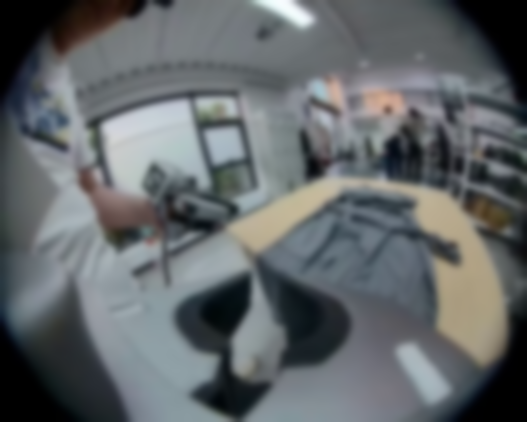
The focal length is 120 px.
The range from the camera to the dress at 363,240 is 29.5cm.
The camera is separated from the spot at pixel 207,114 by 185.0cm.
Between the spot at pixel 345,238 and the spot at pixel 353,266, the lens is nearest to the spot at pixel 353,266.
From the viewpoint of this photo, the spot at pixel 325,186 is 83.4cm away.
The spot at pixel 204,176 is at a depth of 210.9cm.
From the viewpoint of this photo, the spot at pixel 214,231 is 216.0cm away.
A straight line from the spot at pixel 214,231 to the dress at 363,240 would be 223.7cm long.
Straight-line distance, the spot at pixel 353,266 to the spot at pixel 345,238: 9.8cm.
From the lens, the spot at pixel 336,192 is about 67.5cm away.
